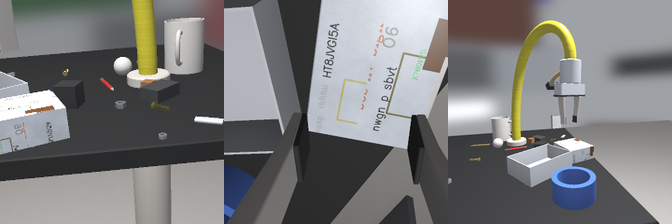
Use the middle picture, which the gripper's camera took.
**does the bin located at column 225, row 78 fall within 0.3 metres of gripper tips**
Yes.

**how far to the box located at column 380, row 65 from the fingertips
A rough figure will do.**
~0.08 metres.

